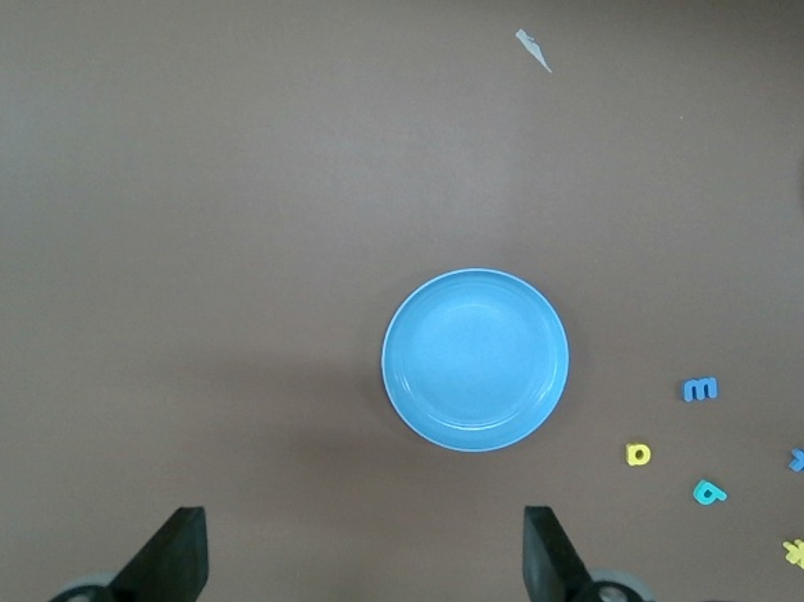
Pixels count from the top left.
Q1. If we only count the gripper's forward direction, how far is the round mid-blue plate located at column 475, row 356 from the fingertips?
A1. Looking down the gripper's axis, the fingertips are behind the round mid-blue plate by 0.424 metres.

Q2. Which way is the round mid-blue plate, left or right of the gripper jaws?
A2. Relative to the gripper, the round mid-blue plate is on the right.

